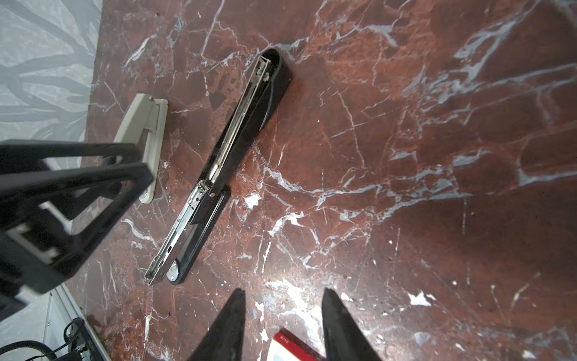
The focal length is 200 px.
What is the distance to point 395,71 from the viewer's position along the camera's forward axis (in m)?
0.153

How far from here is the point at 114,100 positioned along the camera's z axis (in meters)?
0.417

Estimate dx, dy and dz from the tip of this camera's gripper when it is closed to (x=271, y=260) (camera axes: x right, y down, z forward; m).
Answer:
(-0.008, 0.022, 0.106)

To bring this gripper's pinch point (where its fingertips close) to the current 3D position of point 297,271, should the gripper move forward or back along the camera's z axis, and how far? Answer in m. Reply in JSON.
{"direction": "forward", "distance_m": 0.091}

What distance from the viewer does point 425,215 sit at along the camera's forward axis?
139 mm

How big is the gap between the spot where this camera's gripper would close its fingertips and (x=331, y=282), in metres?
0.090

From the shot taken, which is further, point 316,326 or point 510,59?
point 316,326

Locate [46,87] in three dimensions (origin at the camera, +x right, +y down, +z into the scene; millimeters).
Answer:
(-566, -215, 490)

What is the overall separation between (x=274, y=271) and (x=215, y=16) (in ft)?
0.987

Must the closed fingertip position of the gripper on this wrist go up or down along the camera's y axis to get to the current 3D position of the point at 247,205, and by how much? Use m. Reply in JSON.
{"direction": "up", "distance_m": 0.027}

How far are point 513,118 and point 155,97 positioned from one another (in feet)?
1.360

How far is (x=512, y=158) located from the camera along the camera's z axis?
4.67 inches

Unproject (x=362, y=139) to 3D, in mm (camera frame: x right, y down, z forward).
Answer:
(65, -31, 163)

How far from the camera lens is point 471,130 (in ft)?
0.422

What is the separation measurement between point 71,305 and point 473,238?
75.3 cm

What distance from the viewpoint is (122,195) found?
0.147 meters

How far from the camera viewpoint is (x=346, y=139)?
0.554ft

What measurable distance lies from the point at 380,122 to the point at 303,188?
3.16 inches

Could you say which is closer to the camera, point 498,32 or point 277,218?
point 498,32

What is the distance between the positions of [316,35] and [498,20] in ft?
0.404

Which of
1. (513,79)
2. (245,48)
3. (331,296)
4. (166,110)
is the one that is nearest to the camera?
(331,296)

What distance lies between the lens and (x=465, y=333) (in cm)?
12.5

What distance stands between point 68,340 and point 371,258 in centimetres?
63.2

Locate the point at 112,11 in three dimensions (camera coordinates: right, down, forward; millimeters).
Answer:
(-371, -351, 448)

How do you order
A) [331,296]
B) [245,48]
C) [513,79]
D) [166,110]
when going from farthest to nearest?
[166,110], [245,48], [513,79], [331,296]

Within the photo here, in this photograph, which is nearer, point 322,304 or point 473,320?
point 322,304

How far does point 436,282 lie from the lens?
134 millimetres
